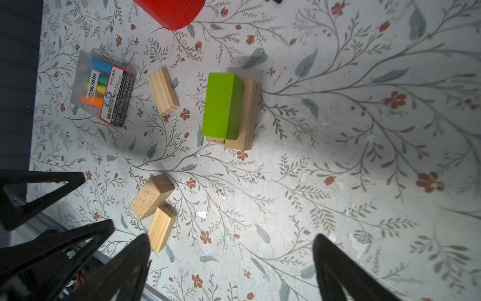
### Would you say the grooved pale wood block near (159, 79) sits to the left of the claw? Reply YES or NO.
YES

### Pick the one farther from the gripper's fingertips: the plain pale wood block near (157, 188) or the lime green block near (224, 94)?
the plain pale wood block

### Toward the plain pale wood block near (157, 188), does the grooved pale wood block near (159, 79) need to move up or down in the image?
down

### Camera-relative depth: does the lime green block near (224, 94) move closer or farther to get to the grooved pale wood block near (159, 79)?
farther

